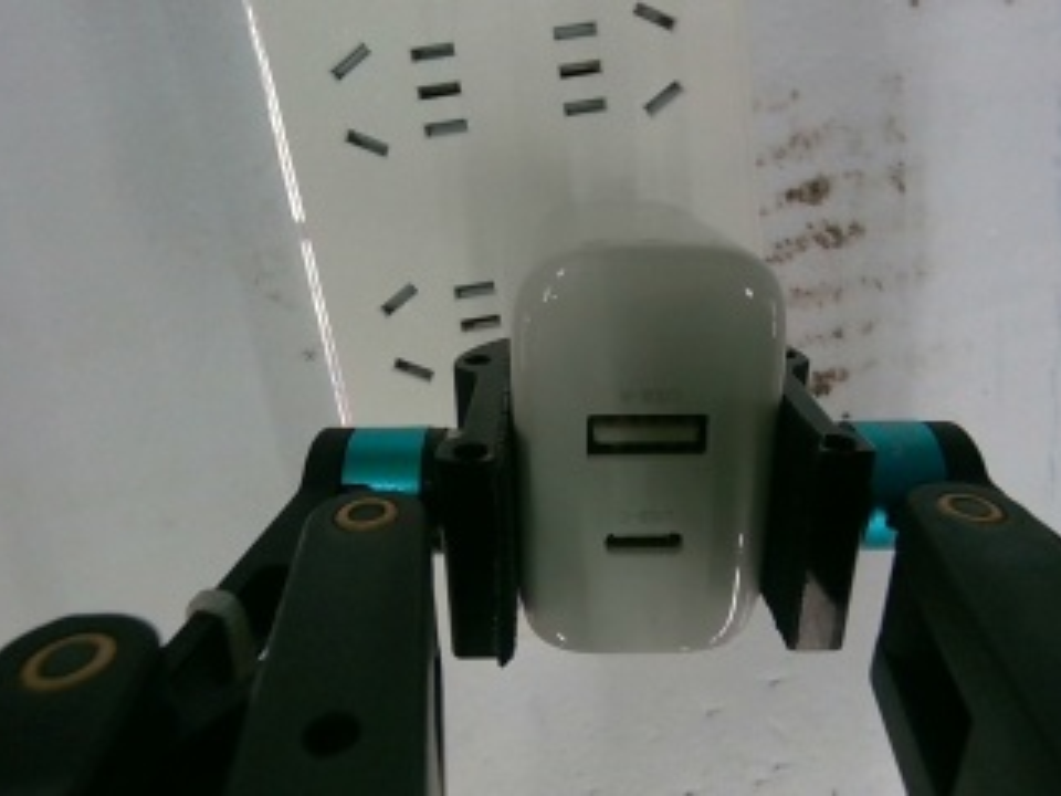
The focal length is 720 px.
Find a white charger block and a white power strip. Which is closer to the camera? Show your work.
White charger block: at (648, 482), depth ≈ 9.0 cm
White power strip: at (515, 184), depth ≈ 13.2 cm
Compare the depths: 9.0 < 13.2
Closer to the camera: white charger block
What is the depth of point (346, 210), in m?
0.132
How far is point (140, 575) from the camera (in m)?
0.177
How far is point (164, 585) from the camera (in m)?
0.179
